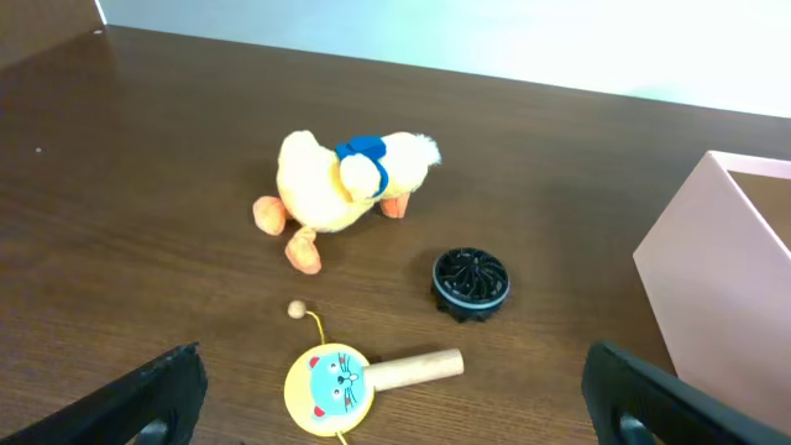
<question>If the photo were rotated 180 degrees, would the black round wheel-like toy be to the left or right of the yellow plush duck?</question>
<answer>left</answer>
<question>To move the view from the black round wheel-like toy over to the rattle, should the frame pan left or right?</question>
<answer>left</answer>
